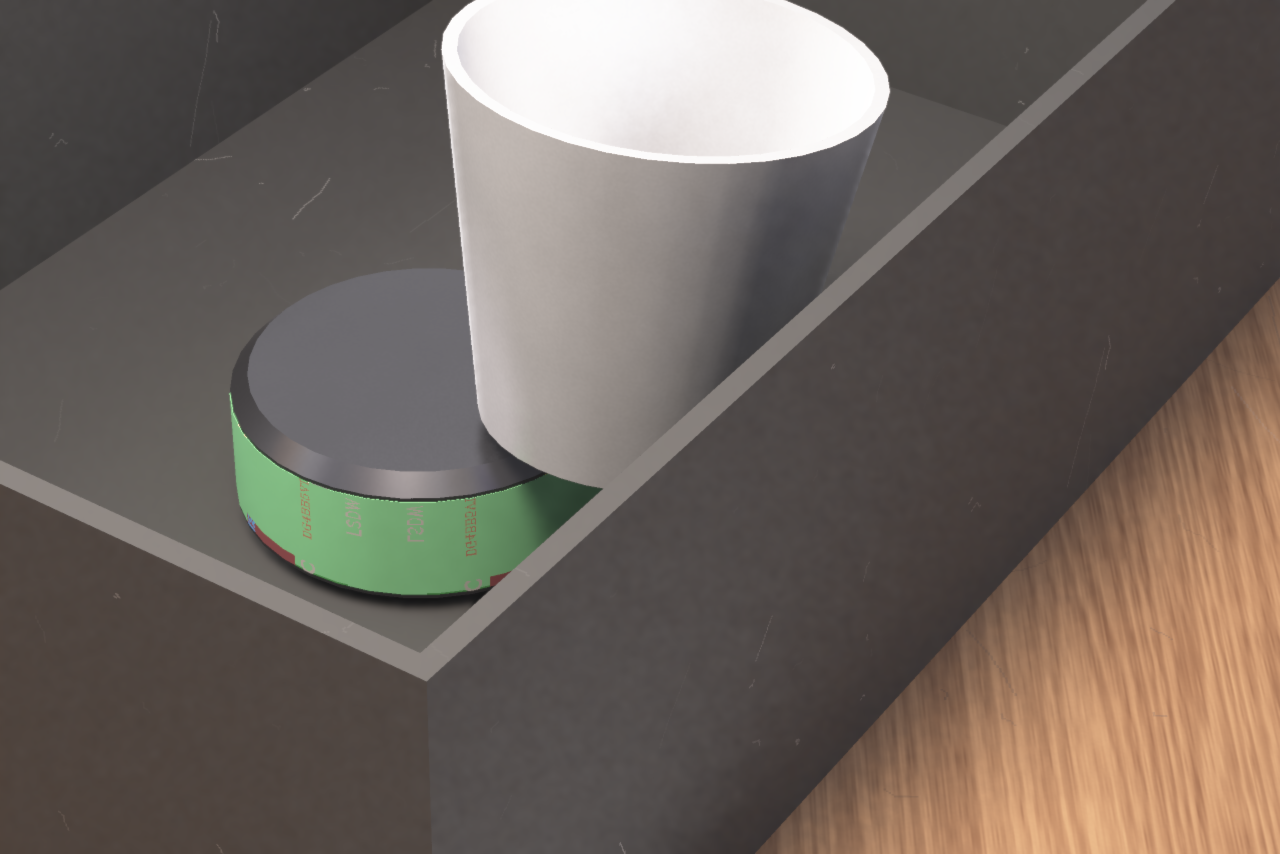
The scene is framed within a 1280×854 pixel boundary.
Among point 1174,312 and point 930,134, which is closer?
point 1174,312

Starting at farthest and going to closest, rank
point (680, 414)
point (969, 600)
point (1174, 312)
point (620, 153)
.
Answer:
point (1174, 312) → point (969, 600) → point (680, 414) → point (620, 153)

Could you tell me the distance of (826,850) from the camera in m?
0.641

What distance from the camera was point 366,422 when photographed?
68.7 cm

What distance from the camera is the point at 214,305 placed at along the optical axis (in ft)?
2.570

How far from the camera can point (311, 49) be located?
865 mm

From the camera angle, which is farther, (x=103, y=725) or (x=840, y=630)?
(x=840, y=630)

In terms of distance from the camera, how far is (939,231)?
0.608 metres

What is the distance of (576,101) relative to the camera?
68.7 cm

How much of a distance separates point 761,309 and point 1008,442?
0.240ft

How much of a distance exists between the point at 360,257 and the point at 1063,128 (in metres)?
0.222

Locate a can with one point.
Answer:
(384, 445)

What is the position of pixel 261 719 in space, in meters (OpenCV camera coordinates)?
(-0.062, 0.048, 0.525)

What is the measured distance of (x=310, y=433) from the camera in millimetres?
684

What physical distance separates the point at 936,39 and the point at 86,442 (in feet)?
0.855

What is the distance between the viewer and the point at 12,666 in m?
0.560

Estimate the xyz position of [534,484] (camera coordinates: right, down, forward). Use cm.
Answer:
(-2.2, 1.2, 68.0)

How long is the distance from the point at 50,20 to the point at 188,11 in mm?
53
